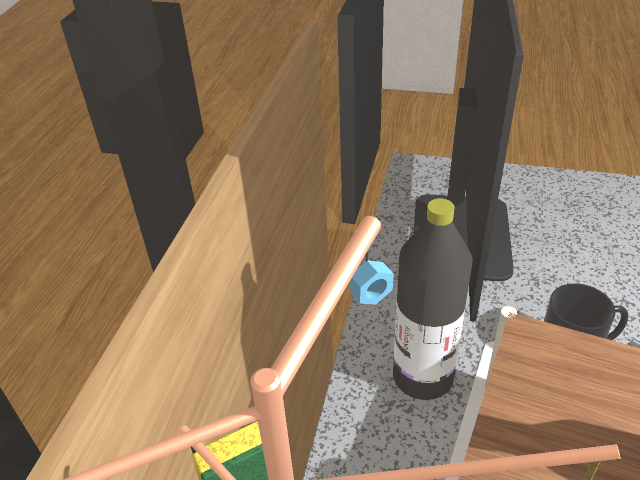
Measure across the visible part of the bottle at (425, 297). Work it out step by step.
Real span ≈ 8.4 cm
Endpoints: (397, 293), (465, 304)
Apparent span = sqrt((465 - 397)^2 + (304 - 293)^2) = 69 px
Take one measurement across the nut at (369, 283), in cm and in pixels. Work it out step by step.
Real span ≈ 2.8 cm
Endpoints: (355, 296), (387, 268)
Apparent span = sqrt((387 - 355)^2 + (296 - 268)^2) = 43 px
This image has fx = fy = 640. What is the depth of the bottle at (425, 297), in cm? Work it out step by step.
Distance from the camera = focal length * real span / apparent span = 640 * 8.4 / 69 = 77.9 cm
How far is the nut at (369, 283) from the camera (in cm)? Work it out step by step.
Distance from the camera = focal length * real span / apparent span = 640 * 2.8 / 43 = 41.7 cm
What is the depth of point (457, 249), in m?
0.744
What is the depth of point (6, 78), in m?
3.549
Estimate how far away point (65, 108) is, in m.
3.264
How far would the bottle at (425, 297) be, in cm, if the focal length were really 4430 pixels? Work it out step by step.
Distance from the camera = focal length * real span / apparent span = 4430 * 8.4 / 69 = 539.3 cm
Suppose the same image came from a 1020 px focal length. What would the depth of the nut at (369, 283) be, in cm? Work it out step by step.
Distance from the camera = focal length * real span / apparent span = 1020 * 2.8 / 43 = 66.4 cm
